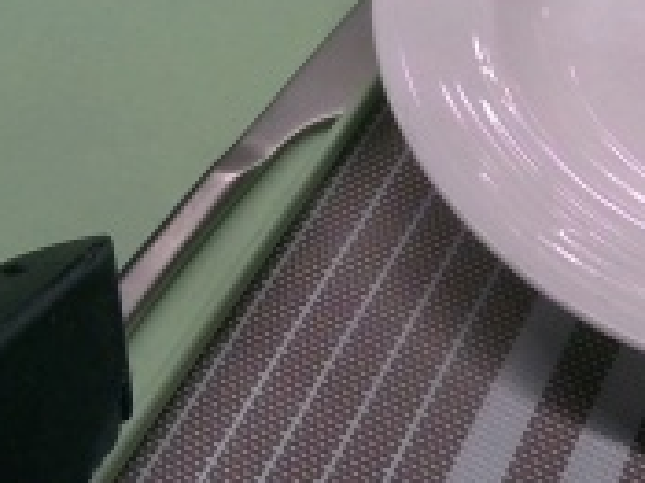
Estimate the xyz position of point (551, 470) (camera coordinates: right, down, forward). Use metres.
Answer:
(0.051, 0.051, 0.174)

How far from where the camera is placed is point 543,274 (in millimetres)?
160

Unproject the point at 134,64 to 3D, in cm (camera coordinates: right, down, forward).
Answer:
(-5.6, -5.4, 25.2)

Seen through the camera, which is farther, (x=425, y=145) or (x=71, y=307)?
(x=425, y=145)

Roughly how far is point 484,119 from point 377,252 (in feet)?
0.148

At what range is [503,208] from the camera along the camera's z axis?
6.74 inches

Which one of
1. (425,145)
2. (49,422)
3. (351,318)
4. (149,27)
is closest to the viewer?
(49,422)

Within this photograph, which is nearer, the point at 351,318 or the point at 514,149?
the point at 514,149

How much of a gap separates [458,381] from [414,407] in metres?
0.012

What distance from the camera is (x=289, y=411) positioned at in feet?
0.637

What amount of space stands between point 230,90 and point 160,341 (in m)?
0.077

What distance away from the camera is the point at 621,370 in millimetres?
180

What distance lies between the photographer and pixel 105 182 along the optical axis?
0.767ft

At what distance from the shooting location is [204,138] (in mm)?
234

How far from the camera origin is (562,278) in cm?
16.0

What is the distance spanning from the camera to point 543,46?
0.209 metres

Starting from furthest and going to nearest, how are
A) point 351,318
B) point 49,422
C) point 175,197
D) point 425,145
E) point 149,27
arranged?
point 149,27 → point 175,197 → point 351,318 → point 425,145 → point 49,422

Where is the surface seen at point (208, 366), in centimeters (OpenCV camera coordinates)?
(-2.7, 3.0, 20.4)

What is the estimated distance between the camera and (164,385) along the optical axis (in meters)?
0.195

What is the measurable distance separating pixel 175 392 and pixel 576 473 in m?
0.096

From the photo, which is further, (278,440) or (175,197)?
(175,197)

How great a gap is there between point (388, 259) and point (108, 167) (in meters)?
0.086

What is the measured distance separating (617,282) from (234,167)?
0.110 m
